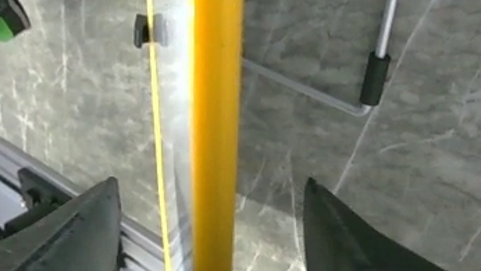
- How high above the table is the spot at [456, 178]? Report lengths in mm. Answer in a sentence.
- It's 0 millimetres up.
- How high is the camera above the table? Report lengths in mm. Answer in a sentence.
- The camera is at 237 millimetres.
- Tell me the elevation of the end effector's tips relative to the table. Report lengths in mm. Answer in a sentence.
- I'd estimate 153 millimetres.
